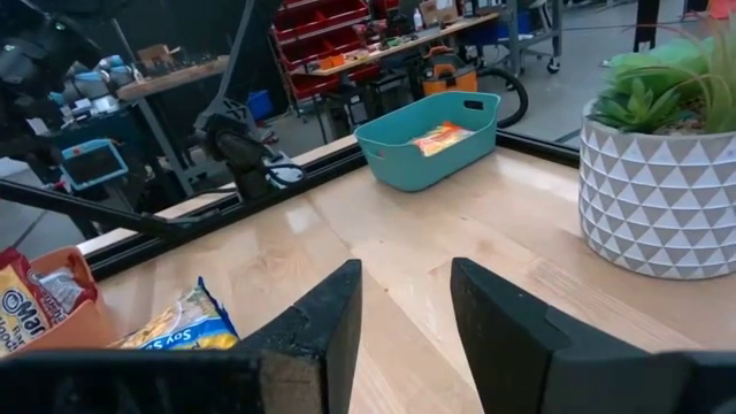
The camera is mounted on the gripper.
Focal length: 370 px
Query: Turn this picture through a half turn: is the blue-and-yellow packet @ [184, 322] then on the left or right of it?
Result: right
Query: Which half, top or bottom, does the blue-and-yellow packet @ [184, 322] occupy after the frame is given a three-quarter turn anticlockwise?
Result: top
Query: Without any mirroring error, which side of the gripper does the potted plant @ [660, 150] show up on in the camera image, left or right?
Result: right
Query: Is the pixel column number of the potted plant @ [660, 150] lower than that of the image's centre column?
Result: no
